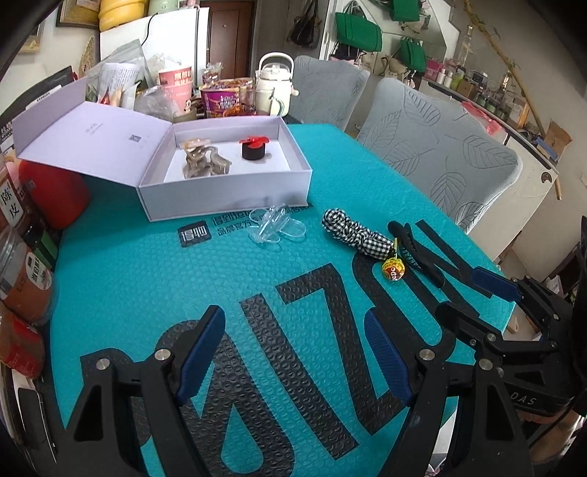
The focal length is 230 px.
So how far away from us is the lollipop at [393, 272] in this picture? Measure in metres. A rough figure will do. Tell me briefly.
The camera is 0.23m from the lollipop at [393, 272].
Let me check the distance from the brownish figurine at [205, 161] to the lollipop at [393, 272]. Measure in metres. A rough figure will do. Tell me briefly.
I'd say 0.32m.
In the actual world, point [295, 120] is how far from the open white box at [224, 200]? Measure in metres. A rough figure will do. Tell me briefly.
Roughly 0.44m.
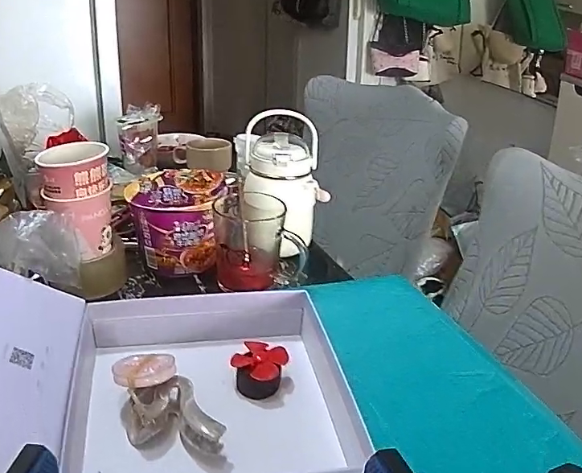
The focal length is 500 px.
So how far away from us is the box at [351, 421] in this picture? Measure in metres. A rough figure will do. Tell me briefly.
The camera is 0.36m from the box at [351, 421].
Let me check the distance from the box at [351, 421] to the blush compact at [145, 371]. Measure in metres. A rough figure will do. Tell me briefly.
I'd say 0.17m.
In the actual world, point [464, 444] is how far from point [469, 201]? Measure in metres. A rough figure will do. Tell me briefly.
Roughly 1.89m.
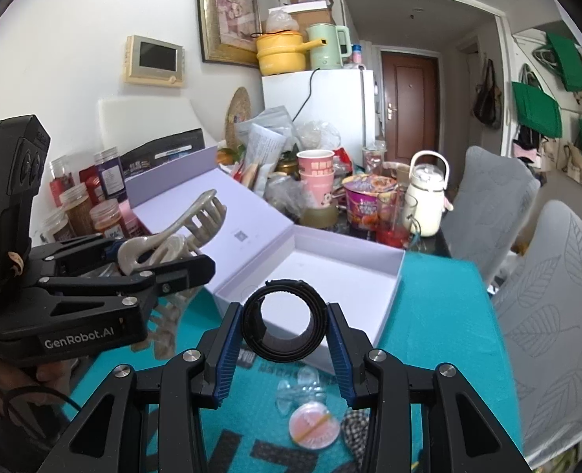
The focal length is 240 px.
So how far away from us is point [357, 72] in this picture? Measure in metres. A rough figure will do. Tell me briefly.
The camera is 0.83m from point [357, 72].
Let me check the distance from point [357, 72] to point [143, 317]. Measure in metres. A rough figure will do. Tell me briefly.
I'd say 1.10m.
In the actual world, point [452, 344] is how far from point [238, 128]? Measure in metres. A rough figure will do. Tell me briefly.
Roughly 0.77m.
